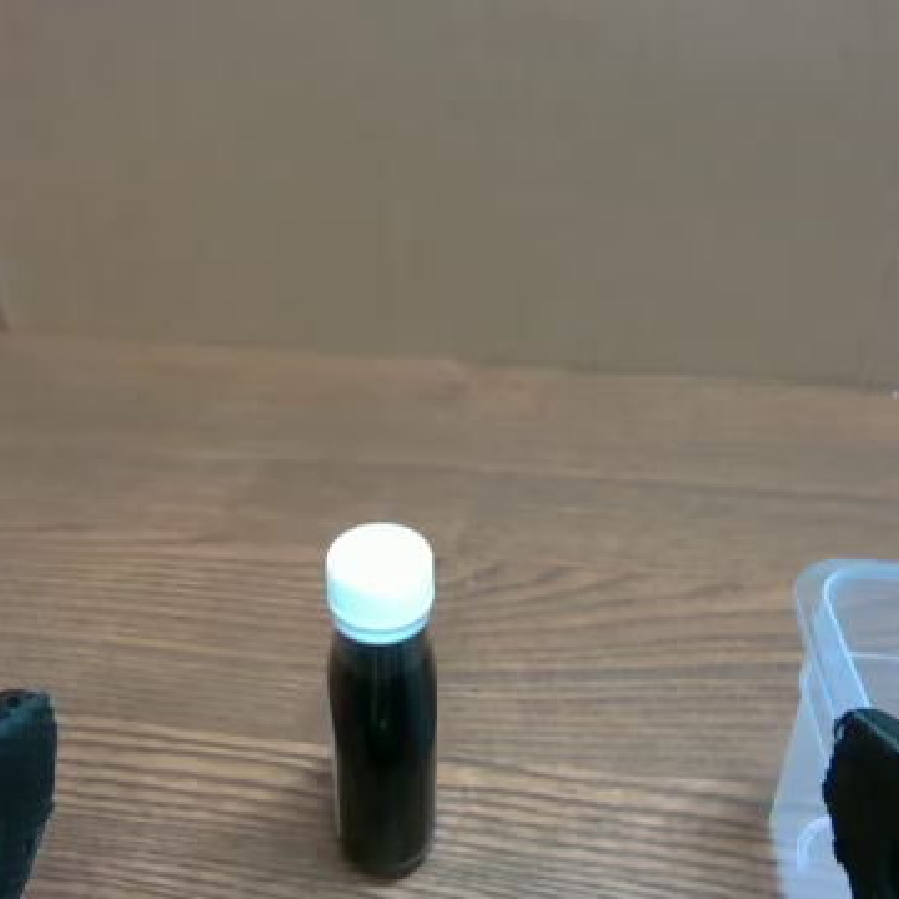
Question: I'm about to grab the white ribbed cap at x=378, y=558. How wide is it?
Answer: Something like 1.1 inches.

